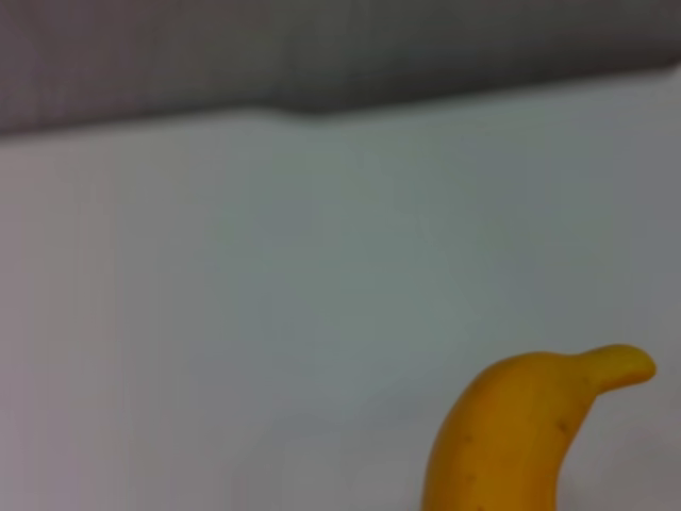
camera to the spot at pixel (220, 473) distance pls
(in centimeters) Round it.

23 cm.

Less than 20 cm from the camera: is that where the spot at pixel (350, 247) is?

No.

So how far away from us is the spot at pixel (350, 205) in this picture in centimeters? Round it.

30 cm.

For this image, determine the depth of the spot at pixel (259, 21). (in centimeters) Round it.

29 cm.

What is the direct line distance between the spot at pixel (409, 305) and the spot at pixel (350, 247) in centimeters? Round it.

4 cm.

